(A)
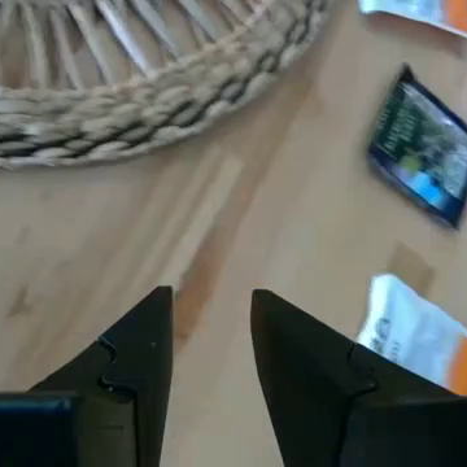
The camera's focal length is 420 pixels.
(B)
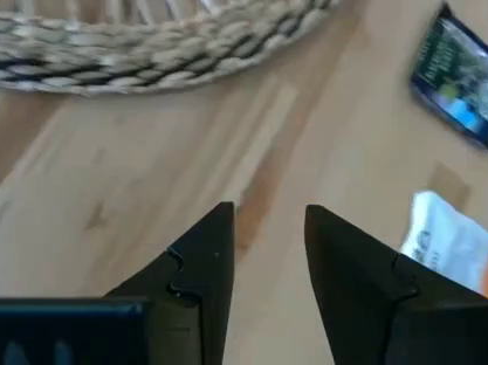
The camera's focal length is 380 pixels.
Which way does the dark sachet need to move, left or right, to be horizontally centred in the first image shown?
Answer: left
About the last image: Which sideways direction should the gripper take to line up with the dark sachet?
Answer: right
